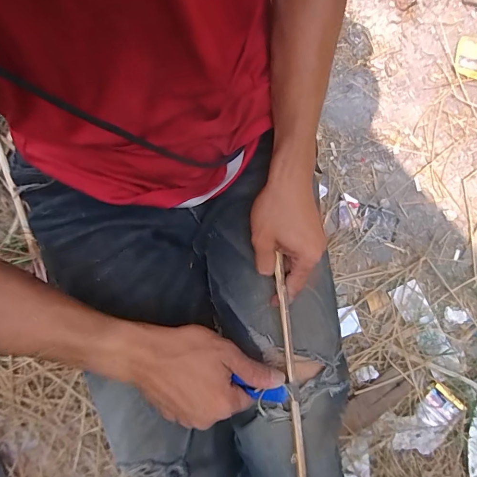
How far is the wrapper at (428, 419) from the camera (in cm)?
72.1
